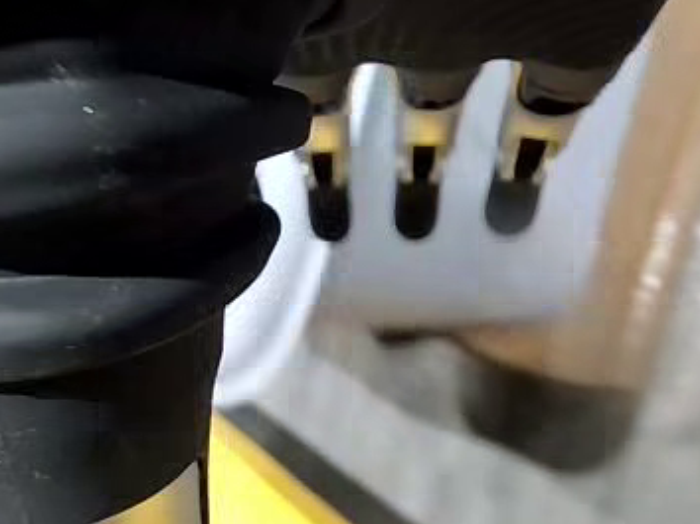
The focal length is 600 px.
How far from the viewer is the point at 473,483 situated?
631mm

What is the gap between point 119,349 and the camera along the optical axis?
0.178ft

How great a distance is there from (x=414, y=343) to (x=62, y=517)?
0.674 metres

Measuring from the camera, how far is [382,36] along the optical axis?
8.5cm

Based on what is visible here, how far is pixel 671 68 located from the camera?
1.677 ft

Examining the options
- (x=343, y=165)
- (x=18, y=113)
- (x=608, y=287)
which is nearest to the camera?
(x=18, y=113)

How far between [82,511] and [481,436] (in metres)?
0.617

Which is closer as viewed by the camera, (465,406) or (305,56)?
(305,56)

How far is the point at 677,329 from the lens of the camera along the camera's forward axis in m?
0.530

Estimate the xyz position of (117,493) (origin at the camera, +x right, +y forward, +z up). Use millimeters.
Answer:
(-25, 64, -25)

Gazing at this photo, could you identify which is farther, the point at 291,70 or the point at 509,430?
the point at 509,430

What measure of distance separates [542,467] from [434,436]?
13.1cm

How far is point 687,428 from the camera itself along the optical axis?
51.1 cm

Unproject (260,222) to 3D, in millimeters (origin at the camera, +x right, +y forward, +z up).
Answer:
(-10, 67, 4)

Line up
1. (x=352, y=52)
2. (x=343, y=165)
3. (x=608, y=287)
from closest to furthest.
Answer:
(x=352, y=52)
(x=343, y=165)
(x=608, y=287)

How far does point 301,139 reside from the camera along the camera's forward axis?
6.8cm

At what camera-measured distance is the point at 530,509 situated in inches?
22.99

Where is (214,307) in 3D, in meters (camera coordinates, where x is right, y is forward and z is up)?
(-0.014, 0.061, -0.005)

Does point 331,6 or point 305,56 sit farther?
point 305,56

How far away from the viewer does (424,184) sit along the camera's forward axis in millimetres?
152

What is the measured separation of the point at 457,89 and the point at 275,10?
6.3 cm

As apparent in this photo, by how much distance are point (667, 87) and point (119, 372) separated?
1.846 feet
